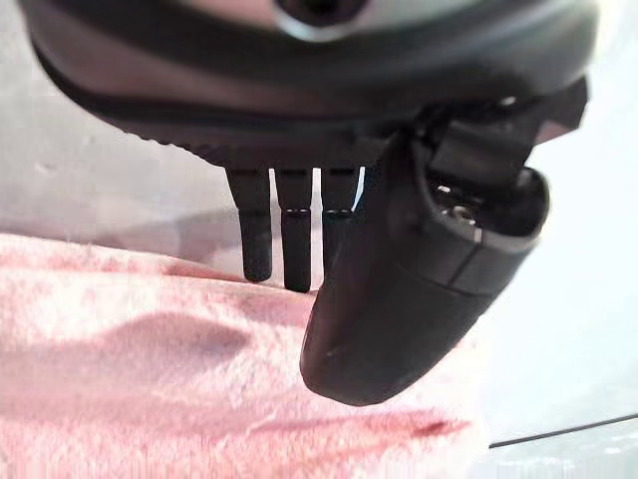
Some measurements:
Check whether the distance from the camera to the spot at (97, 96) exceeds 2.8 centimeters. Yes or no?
yes
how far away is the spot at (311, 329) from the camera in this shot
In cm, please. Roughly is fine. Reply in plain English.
8 centimeters or so.
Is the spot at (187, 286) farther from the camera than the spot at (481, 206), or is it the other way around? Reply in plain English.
The spot at (187, 286) is the more distant one.
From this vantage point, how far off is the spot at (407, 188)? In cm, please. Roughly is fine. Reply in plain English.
It's roughly 5 centimeters from the lens.
